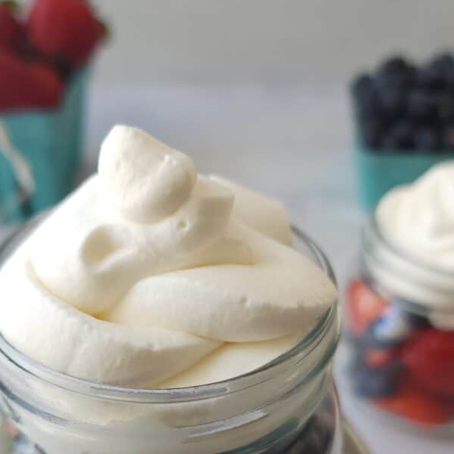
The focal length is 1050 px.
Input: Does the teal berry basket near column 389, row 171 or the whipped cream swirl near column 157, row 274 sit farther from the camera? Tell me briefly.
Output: The teal berry basket is the farther one.
